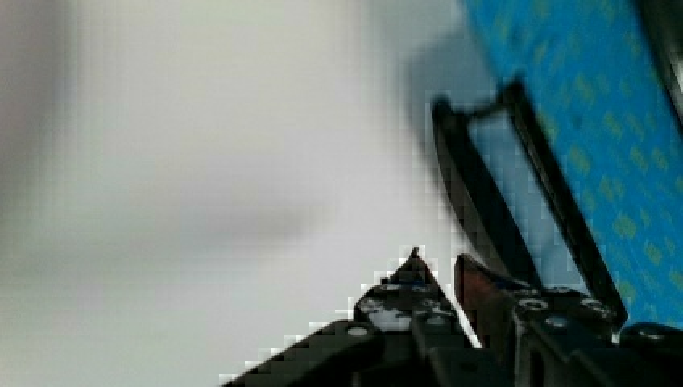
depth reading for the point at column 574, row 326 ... 11.1 centimetres
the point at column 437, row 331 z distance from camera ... 10.7 centimetres
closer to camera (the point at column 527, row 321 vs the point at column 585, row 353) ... the point at column 585, row 353
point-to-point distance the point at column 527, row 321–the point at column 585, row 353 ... 2.7 centimetres
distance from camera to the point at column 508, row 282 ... 14.0 centimetres
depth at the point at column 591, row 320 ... 11.6 centimetres
